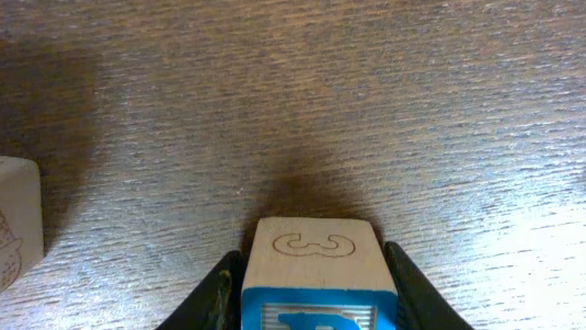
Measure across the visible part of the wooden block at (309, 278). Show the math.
Physical span ≈ 3.1 cm
Endpoints: (244, 278), (391, 278)
Apparent span = 391 - 244 = 147 px
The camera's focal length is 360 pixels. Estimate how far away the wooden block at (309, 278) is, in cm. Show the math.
Distance from the camera = focal length · physical span / apparent span = 360 · 3.1 / 147 = 7.6 cm
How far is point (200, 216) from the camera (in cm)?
9.8
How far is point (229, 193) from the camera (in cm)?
9.6
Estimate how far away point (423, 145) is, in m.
0.094
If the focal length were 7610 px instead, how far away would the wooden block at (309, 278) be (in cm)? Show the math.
Distance from the camera = focal length · physical span / apparent span = 7610 · 3.1 / 147 = 160.5 cm
